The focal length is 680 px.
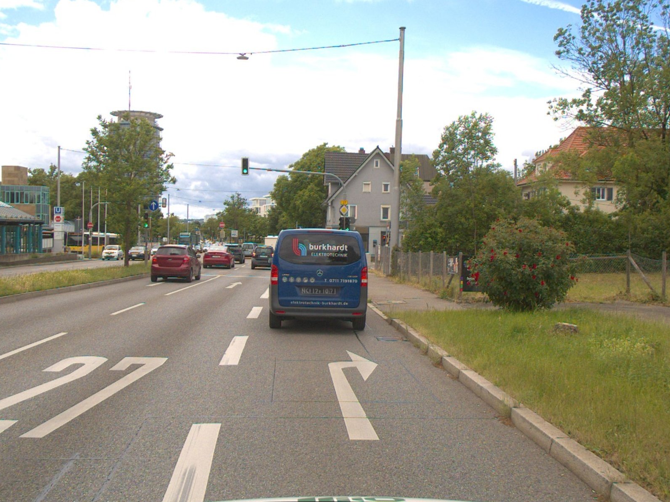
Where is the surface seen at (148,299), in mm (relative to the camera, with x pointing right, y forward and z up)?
(-5202, 18765, -1288)

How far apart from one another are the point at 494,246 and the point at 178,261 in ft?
55.6

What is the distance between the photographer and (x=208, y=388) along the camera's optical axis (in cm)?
739

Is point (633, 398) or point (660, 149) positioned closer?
point (633, 398)

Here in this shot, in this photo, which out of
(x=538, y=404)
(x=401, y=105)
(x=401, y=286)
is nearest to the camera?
(x=538, y=404)

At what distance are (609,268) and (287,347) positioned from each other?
2637 centimetres

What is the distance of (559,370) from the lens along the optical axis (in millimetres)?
7001

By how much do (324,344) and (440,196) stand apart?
23.9 metres

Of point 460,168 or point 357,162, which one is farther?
point 357,162

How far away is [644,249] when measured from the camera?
33240 mm

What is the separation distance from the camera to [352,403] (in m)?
6.78

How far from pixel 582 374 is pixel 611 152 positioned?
33946 mm

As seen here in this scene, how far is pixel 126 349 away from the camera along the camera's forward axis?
10064 mm

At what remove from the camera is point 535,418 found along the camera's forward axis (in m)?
5.88

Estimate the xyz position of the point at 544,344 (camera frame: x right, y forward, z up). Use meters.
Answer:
(2.91, 9.50, -1.24)

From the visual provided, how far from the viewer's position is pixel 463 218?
31.9 m

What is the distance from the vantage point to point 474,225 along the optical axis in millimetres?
32236

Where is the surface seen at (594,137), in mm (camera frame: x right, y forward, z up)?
(15678, 41295, 6529)

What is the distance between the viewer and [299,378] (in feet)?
26.3

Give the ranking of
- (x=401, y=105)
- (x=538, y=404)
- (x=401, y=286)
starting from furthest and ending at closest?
1. (x=401, y=105)
2. (x=401, y=286)
3. (x=538, y=404)

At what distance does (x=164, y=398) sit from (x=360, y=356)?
3.65 metres

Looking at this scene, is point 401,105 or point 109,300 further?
point 401,105

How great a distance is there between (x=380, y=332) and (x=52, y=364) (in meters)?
6.04
